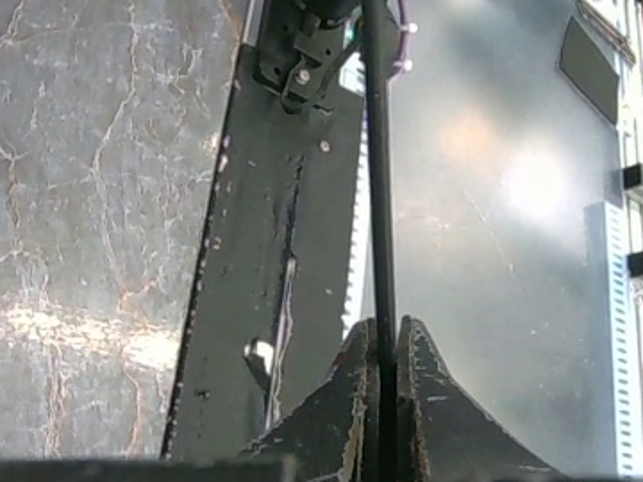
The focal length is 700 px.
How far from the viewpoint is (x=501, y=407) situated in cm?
58.6

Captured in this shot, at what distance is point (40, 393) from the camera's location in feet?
1.24

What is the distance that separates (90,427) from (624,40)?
83.1 centimetres

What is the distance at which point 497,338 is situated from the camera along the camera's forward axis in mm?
605

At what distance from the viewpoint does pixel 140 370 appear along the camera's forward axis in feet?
1.35

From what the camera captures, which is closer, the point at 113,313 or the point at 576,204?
the point at 113,313

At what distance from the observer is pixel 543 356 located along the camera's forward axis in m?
0.64

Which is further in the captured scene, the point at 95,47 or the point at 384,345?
the point at 95,47

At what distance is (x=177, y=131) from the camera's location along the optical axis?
466mm

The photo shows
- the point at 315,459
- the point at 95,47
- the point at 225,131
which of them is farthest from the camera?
the point at 225,131

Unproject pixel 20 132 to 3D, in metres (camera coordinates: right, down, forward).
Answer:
(-0.165, -0.060, 0.406)

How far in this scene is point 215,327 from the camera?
0.45m

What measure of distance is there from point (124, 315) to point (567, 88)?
58.4 cm

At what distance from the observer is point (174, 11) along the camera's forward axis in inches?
19.19

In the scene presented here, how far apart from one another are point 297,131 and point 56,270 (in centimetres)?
20.2

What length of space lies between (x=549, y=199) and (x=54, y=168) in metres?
0.48

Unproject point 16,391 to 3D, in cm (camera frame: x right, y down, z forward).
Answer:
(-15.3, 7.7, 37.2)

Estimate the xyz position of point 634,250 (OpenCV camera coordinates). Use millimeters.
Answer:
(369, 12, 791)

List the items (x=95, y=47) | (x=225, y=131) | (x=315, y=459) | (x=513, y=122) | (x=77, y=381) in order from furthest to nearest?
(x=513, y=122) > (x=225, y=131) > (x=95, y=47) > (x=77, y=381) > (x=315, y=459)

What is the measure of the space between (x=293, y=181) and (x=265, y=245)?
0.06 m

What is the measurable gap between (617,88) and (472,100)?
304 millimetres

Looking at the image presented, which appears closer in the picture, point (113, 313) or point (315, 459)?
point (315, 459)

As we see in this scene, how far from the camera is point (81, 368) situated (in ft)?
1.29
